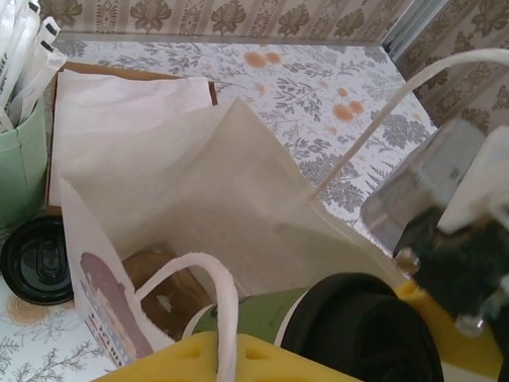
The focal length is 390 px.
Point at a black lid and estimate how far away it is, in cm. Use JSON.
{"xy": [35, 272], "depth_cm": 39.6}
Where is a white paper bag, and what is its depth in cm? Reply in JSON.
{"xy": [204, 182], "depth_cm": 28.2}
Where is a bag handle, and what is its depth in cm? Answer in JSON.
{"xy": [230, 322], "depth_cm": 7.8}
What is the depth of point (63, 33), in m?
0.59
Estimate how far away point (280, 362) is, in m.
0.07
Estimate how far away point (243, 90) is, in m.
0.65
